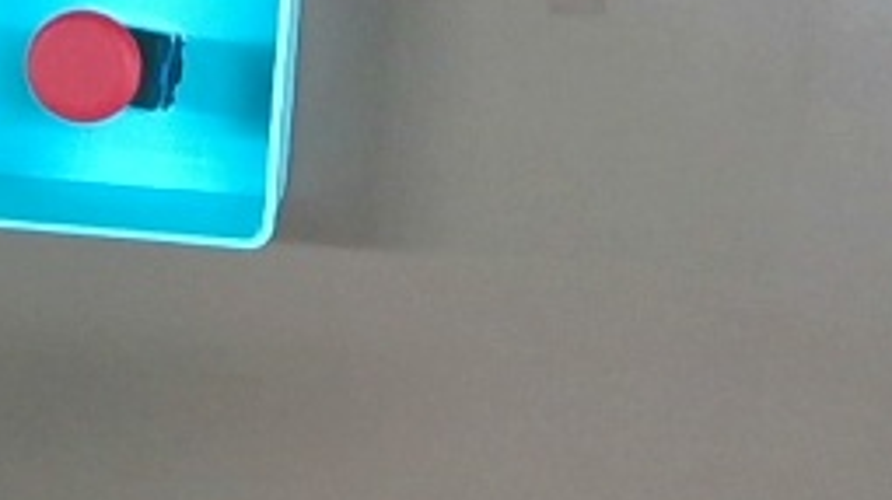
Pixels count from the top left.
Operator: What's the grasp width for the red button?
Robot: 37 mm.
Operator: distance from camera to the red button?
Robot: 459 mm.
